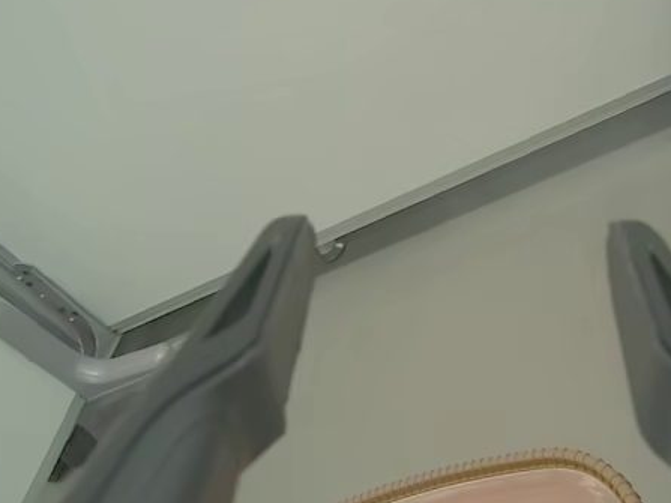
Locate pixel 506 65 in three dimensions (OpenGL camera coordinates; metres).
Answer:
(0.191, 0.208, -0.797)

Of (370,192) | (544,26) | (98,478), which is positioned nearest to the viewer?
(98,478)

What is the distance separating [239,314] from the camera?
0.10m

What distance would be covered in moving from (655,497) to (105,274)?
798mm

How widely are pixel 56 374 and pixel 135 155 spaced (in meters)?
0.32

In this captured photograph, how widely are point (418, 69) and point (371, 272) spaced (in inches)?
11.89

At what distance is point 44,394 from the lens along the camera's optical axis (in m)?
1.03

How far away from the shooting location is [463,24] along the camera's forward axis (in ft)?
2.54

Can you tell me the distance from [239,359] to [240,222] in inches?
36.28

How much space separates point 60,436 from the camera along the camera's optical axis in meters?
1.03

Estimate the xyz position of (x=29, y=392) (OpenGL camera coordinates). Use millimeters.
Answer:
(-386, -177, -1012)

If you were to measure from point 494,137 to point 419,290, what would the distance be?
210 millimetres

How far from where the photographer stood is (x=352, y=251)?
3.509 ft

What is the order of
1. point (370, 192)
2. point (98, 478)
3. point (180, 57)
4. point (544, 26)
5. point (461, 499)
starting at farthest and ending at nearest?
point (370, 192)
point (180, 57)
point (544, 26)
point (461, 499)
point (98, 478)

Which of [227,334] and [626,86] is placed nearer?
[227,334]

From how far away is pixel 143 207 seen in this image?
3.310 feet

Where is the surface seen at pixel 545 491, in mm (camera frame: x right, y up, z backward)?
(138, -158, -488)

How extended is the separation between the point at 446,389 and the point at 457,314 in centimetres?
10.1

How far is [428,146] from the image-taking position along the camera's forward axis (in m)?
0.88

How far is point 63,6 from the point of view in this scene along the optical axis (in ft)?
2.71

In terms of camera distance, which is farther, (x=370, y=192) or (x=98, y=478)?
(x=370, y=192)

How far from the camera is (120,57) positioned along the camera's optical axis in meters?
0.86

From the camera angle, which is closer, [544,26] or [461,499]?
[461,499]
